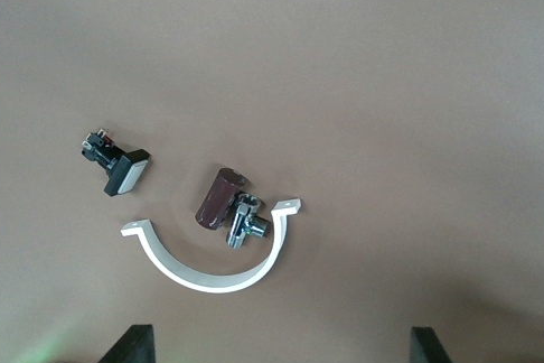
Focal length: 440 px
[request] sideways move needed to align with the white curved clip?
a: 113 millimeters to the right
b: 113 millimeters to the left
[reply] b
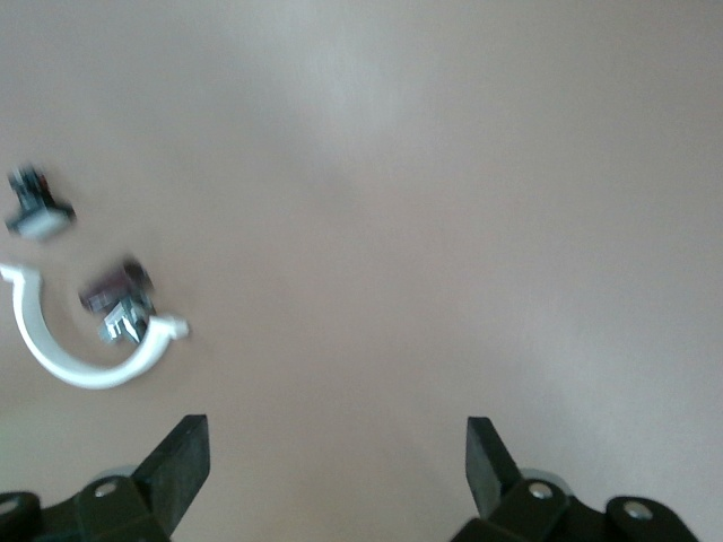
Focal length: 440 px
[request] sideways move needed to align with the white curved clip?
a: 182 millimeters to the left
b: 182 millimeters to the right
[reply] a
